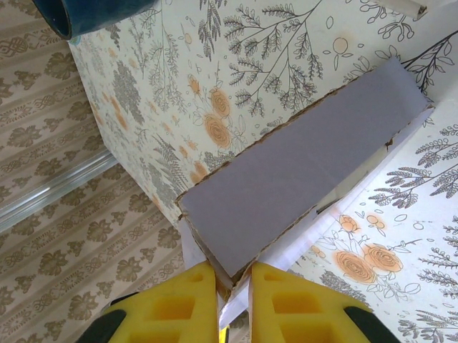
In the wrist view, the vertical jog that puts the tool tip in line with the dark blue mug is nine centimetres up.
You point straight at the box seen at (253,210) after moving one centimetre to the right and two centimetres up.
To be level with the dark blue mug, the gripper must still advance sixteen centimetres.
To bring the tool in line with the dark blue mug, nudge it left.
